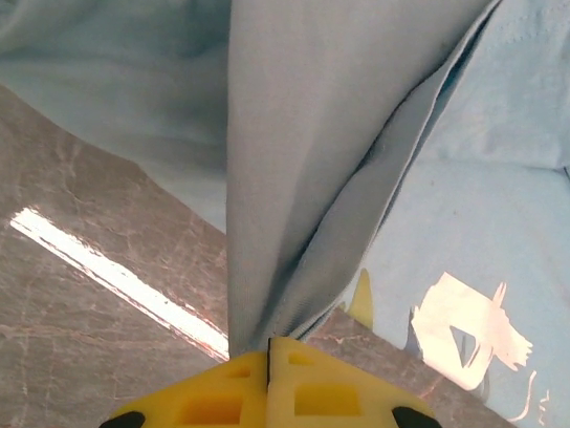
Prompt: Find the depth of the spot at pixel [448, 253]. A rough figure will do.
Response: ~21 centimeters

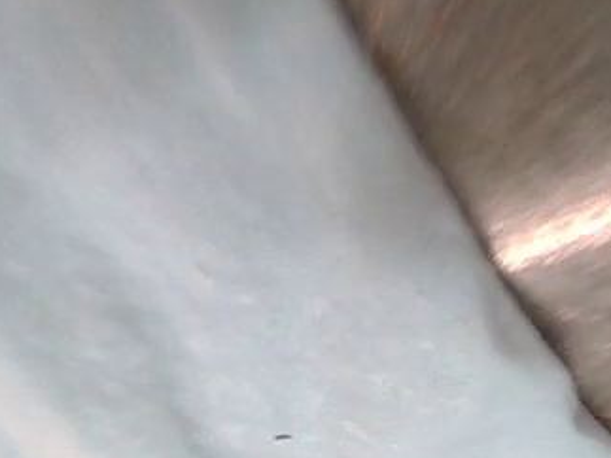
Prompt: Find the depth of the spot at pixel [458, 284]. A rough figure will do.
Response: ~14 centimeters

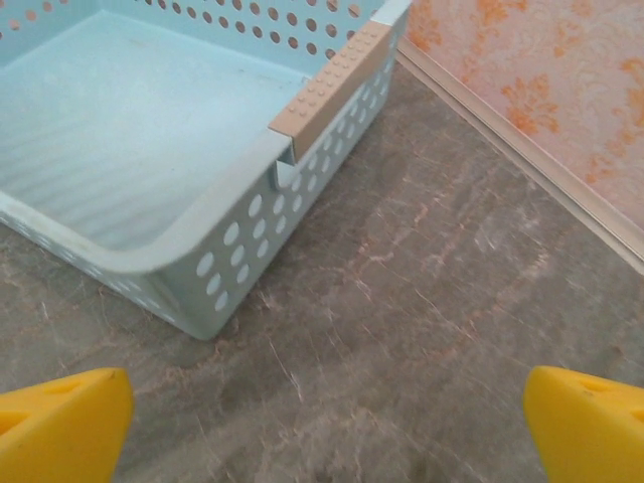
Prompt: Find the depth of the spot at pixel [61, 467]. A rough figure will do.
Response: ~7 centimeters

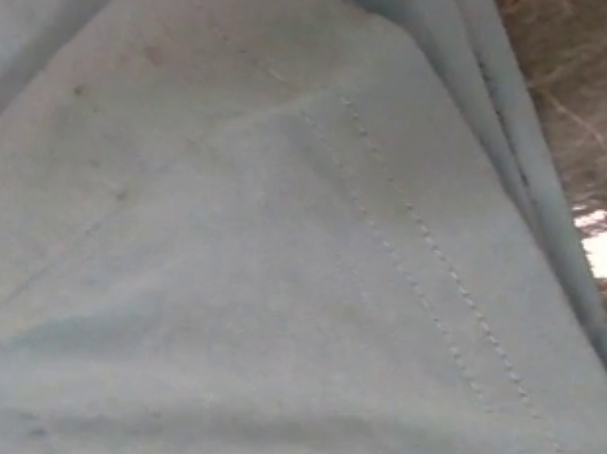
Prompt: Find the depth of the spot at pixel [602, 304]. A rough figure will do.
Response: ~14 centimeters

